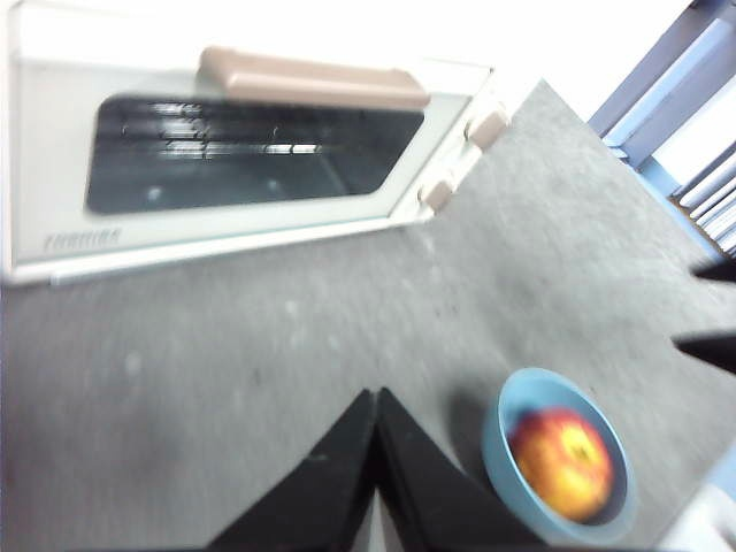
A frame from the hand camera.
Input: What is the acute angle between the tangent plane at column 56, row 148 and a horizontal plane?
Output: 88°
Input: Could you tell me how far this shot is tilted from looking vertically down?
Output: 48°
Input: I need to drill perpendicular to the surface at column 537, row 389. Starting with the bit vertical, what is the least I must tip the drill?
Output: 68°
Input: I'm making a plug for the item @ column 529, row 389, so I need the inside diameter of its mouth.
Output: 0.118 m
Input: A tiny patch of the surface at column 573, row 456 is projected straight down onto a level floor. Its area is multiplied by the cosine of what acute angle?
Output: 20°
